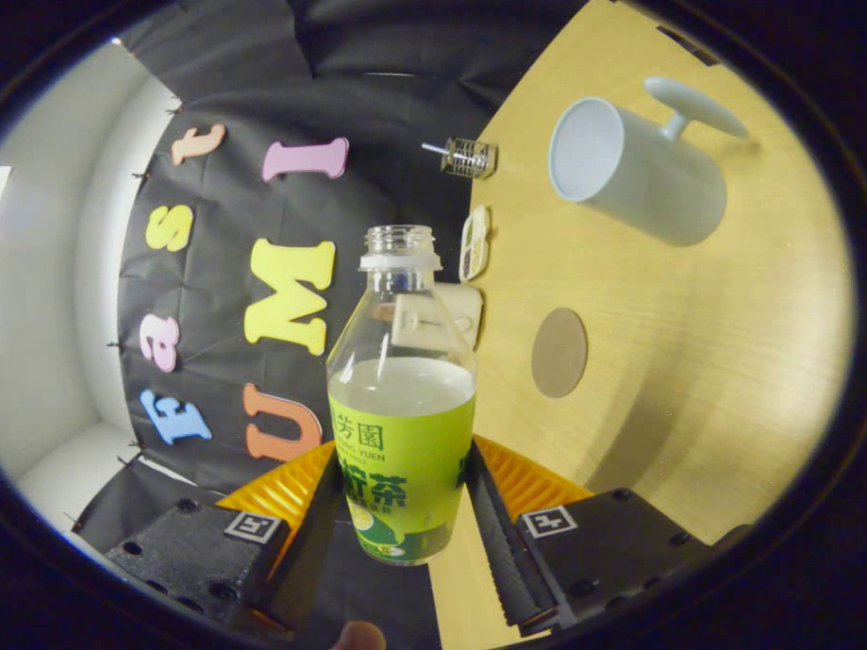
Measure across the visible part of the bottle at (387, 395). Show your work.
Physical span ≈ 5.7 cm
Endpoints: (328, 395), (475, 395)
Apparent span = 475 - 328 = 147 px
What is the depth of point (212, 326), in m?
0.850
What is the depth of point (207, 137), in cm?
75.1
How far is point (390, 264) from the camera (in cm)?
11.3
